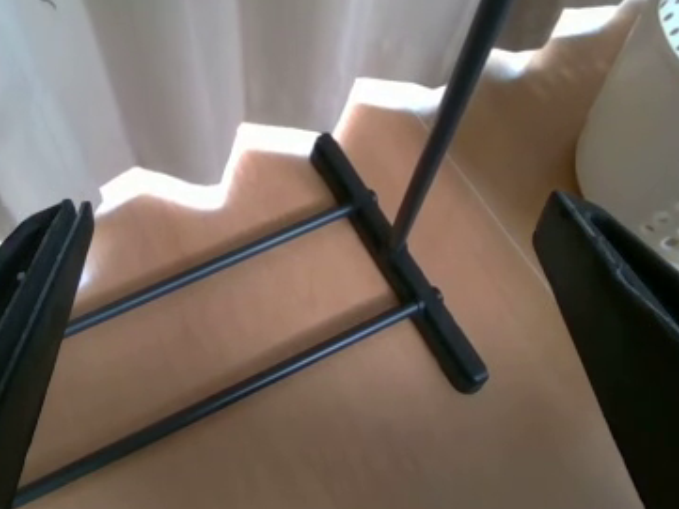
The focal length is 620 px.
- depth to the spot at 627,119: 81.4 cm
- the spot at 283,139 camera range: 95.0 cm
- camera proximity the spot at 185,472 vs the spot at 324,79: The spot at 185,472
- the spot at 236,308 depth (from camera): 82.1 cm
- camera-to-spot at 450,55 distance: 95.6 cm
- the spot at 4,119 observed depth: 55.8 cm
